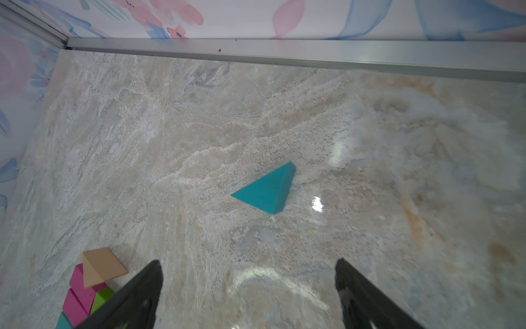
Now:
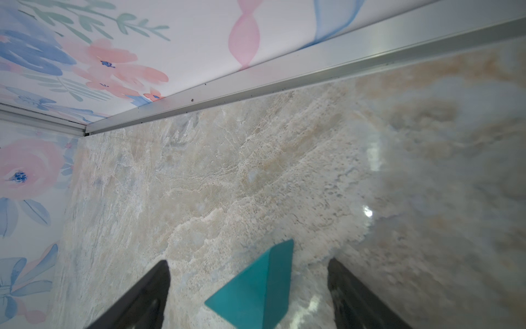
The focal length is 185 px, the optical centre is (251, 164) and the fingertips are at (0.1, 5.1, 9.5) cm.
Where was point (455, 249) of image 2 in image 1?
[386, 178]
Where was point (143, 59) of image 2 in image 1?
out of view
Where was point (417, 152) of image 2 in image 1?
[382, 126]
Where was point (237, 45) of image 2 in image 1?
[279, 18]
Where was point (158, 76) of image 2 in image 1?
[194, 16]
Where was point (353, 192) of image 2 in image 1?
[341, 143]
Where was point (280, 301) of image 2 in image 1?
[282, 202]
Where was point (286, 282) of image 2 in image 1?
[286, 192]
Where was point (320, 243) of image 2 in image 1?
[313, 171]
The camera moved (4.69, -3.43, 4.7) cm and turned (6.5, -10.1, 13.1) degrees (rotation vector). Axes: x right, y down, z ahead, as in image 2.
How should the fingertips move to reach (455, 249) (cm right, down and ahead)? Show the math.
Same point in image 1: (386, 178)
Lens distortion: small
Without the rotation = (386, 178) rotated by (-6.5, 10.1, -13.1) degrees = (447, 163)
Parallax in y = 163 - 249 = -86 px
Pixels from centre = 163 - 164 = -1 px
Depth = (focal length × move down - pixels from centre × move ahead) / parallax = (185 × (-3.43) - (-1) × 4.7) / (-86) = (-634.55 - (-4.7)) / (-86) = -629.85 / (-86) = 7.3 cm
Right of the camera ≈ 8.1 cm
Down from the camera ≈ 3.2 cm
Offset = (right, down, depth) - fingertips = (8.1, 3.2, 7.3) - (0.1, 5.1, 9.5) = (8.0, -1.9, -2.2) cm
Would the fingertips close on that exact spot? no
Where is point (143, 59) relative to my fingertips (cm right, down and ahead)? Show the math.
Same point in image 1: out of view, so can't triangulate
Estimated depth ≈ 19.2 cm
Right of the camera ≈ -11.2 cm
Down from the camera ≈ -10.2 cm
Offset = (right, down, depth) - fingertips = (-11.2, -10.2, 19.2) - (0.1, 5.1, 9.5) = (-11.3, -15.3, 9.7) cm
Would the fingertips close on that exact spot? no
